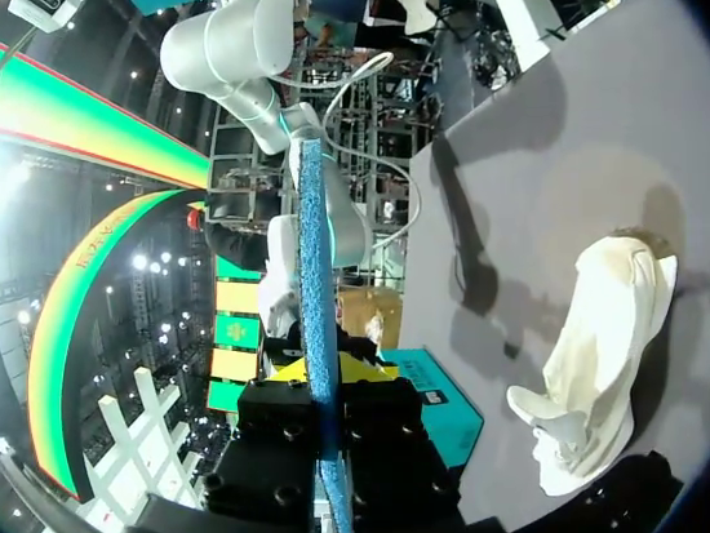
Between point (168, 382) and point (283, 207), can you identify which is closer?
point (283, 207)

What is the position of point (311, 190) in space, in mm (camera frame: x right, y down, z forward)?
(-14, -25, 87)

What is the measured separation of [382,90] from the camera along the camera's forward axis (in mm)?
2542

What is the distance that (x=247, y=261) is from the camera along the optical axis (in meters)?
2.447

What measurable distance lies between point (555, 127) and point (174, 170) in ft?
19.810

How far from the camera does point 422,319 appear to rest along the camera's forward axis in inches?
31.69

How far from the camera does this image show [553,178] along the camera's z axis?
0.960 feet

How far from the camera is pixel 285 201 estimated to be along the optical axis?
2266 millimetres

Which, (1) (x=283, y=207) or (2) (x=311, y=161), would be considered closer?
(2) (x=311, y=161)

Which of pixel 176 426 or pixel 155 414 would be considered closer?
pixel 155 414

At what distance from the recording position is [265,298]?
0.430 meters

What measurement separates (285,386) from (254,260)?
8.337 ft

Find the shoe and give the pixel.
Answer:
(597, 359)

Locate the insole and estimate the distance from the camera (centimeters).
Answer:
[314,243], 8.4 centimeters

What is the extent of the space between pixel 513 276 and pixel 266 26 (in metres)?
0.511

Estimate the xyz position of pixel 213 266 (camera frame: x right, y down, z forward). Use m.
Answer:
(-3.666, 0.028, 6.451)

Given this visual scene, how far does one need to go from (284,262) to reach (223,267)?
22.762ft

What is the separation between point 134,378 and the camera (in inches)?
158.69

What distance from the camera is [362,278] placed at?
4048 mm
